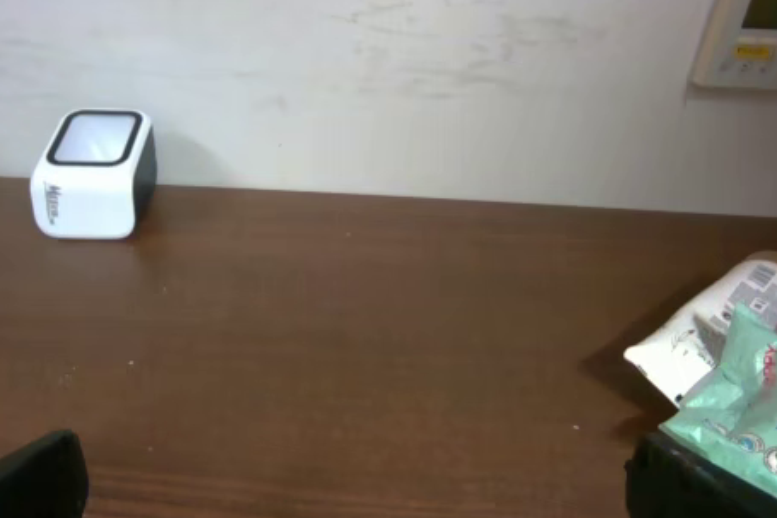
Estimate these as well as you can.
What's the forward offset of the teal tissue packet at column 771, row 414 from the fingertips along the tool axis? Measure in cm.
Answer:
Approximately 15.8 centimeters
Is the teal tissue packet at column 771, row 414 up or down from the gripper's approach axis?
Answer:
Down
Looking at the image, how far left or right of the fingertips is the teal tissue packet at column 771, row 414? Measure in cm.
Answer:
Right: 21.8 centimeters
